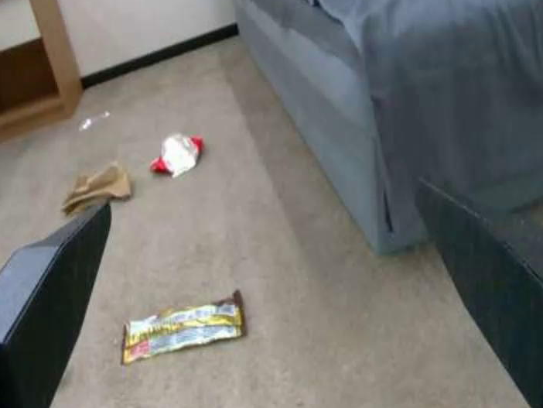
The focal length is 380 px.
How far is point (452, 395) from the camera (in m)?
0.453
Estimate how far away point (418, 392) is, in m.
0.466
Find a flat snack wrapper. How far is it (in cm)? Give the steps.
Location: (182, 330)
Endpoints: (121, 347), (244, 311)
Apparent span = sqrt((244 - 121)**2 + (347 - 311)**2) = 128 px
True span ~ 20.5 cm
Distance = focal length * true span / apparent span = 380 * 20.5 / 128 = 60.9 cm
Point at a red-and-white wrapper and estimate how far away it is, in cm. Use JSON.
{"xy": [178, 154], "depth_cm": 104.1}
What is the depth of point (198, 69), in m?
1.714
